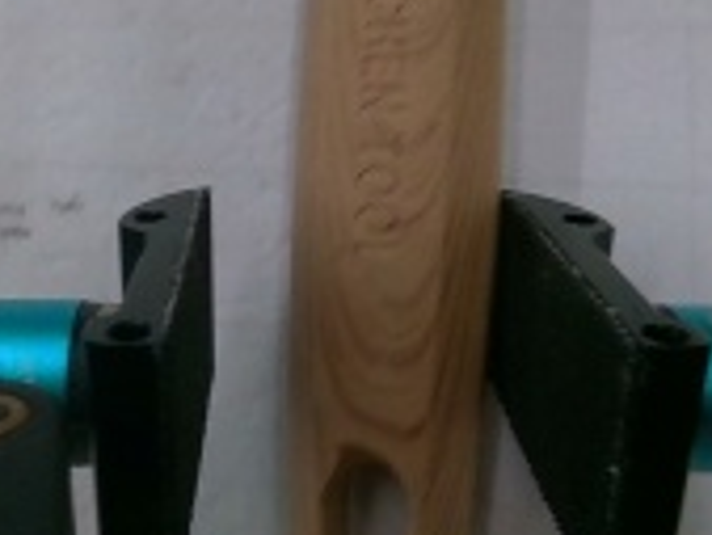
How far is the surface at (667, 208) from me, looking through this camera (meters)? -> 0.114 m
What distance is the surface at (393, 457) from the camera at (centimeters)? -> 10.2 cm
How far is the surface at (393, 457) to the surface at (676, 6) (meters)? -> 0.066 m
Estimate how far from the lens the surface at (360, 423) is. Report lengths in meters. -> 0.102 m
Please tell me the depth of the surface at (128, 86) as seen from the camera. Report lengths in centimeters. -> 12.0 cm
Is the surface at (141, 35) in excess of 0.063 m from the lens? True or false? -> true
